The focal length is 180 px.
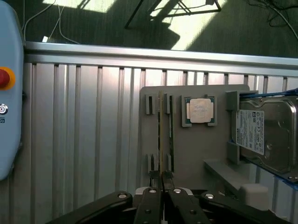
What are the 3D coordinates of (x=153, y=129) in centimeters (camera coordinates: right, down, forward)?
(0.9, 2.7, 34.0)

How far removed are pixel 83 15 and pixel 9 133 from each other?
3.546ft

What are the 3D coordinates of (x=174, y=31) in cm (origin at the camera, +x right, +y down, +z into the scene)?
(16.6, -52.9, 116.8)

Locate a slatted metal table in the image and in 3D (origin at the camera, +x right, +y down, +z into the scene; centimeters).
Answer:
[83, 140], at (-12.1, 4.8, 34.2)

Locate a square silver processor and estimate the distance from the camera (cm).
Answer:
(201, 111), 33.0 cm

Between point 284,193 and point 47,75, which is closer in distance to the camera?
point 47,75

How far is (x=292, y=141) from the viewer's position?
8.14 inches

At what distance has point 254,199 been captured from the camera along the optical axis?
21.4cm

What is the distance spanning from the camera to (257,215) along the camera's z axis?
8.0cm

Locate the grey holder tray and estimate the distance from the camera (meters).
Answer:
(200, 154), 0.348 meters

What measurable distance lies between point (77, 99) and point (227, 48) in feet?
3.761

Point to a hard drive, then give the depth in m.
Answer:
[265,135], 0.248 m

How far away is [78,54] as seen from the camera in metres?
0.336

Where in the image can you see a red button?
(3, 76)

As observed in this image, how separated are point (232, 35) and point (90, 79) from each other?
1169mm

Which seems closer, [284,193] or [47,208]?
[47,208]

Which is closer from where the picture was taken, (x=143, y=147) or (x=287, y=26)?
(x=143, y=147)

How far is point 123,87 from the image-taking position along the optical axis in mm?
343

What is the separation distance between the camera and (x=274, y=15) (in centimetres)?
120.6

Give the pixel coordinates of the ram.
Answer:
[161, 126]

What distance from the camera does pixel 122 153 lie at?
1.137 ft

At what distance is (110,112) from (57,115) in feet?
0.327

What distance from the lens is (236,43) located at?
119.5 centimetres
